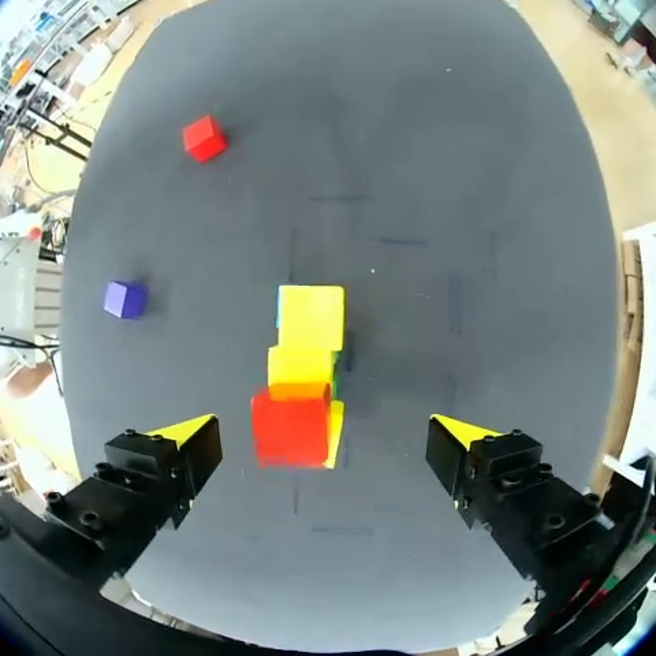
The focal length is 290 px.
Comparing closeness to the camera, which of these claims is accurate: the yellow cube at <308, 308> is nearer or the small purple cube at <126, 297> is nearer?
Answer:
The yellow cube is nearer.
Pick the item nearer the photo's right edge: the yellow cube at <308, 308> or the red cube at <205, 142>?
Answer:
The yellow cube.
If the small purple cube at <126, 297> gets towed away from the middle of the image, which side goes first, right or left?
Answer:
Left.
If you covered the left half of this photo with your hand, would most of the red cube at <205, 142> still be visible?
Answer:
No.
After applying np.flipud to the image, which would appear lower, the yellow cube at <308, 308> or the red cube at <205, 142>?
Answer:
The red cube.
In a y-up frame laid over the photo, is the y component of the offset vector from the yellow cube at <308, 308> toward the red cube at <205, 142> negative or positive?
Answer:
Positive.
